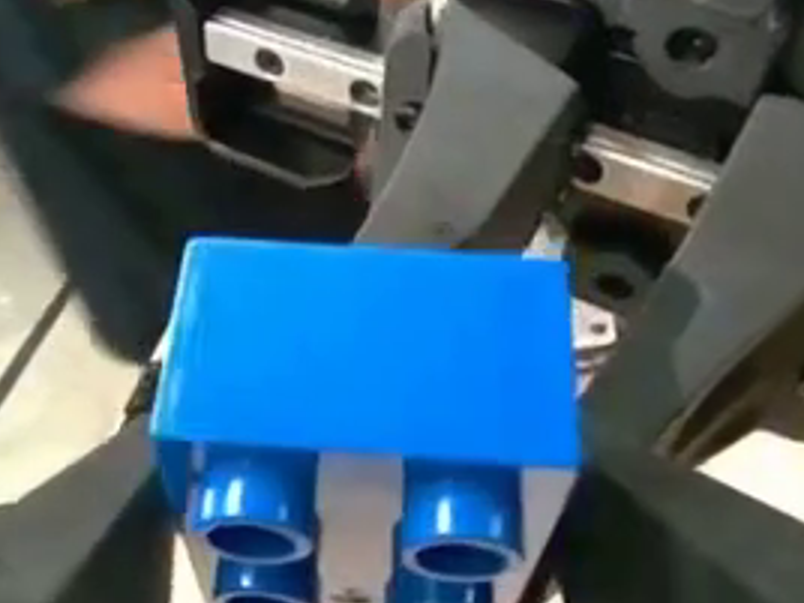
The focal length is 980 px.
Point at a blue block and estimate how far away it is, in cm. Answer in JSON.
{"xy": [367, 388], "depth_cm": 7.8}
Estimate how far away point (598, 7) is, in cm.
14.4
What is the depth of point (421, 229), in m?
0.136
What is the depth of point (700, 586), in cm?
7.3
